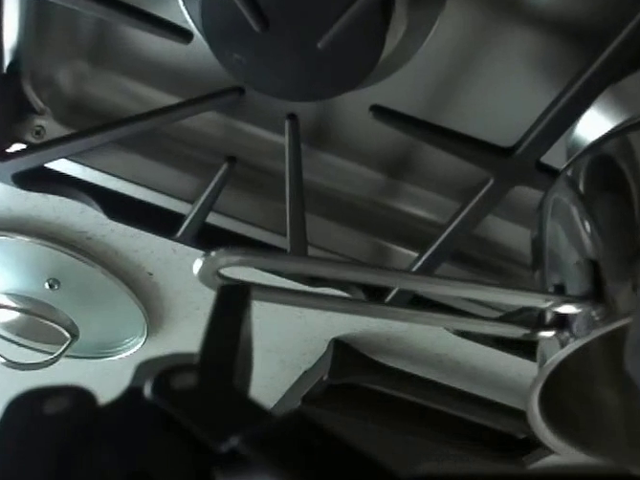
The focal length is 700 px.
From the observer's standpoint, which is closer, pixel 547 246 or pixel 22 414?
pixel 22 414

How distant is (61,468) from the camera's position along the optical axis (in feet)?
0.304

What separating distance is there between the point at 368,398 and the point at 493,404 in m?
0.103

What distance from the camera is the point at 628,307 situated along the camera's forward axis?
0.785 feet

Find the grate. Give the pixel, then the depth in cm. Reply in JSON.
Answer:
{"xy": [99, 4], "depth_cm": 28.7}

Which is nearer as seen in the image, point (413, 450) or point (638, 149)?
point (638, 149)

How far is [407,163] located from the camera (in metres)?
0.435

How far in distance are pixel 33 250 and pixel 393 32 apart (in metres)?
0.296

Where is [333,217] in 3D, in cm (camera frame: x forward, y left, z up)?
(44.1, -0.8, 1.4)

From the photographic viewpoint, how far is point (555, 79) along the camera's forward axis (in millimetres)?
379

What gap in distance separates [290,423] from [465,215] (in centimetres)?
27.4

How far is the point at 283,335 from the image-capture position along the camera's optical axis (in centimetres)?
55.6

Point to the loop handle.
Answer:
(359,272)

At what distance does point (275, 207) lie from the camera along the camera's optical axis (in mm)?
431

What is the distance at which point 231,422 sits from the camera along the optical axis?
0.101 meters

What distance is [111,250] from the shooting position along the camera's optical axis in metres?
0.494

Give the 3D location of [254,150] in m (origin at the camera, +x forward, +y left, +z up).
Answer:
(0.425, 0.040, 0.054)

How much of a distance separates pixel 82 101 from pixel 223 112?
0.267ft

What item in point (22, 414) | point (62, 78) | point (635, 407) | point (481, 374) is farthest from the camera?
point (481, 374)
